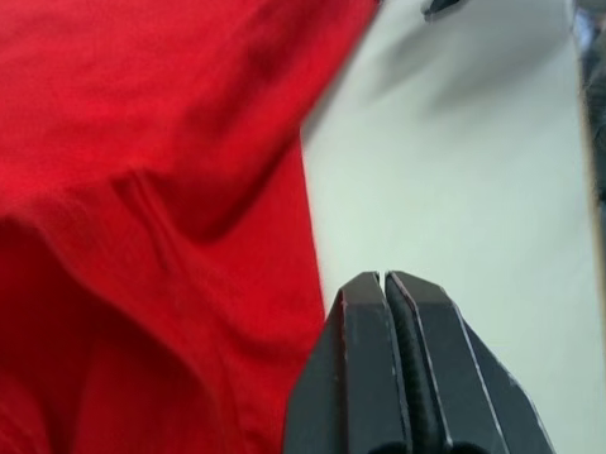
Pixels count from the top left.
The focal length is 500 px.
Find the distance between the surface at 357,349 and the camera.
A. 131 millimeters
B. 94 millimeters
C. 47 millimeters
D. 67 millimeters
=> D
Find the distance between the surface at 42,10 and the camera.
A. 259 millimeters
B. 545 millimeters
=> A
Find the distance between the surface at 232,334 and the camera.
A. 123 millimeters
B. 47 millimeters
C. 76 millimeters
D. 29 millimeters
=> A
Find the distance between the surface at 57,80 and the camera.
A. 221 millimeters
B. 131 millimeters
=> A
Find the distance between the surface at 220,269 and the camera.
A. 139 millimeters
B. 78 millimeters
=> A
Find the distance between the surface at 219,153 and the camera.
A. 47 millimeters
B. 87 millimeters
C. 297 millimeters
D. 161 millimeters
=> D
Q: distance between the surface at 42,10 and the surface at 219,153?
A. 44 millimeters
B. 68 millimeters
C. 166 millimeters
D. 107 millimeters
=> C
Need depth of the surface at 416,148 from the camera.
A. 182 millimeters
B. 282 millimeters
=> A
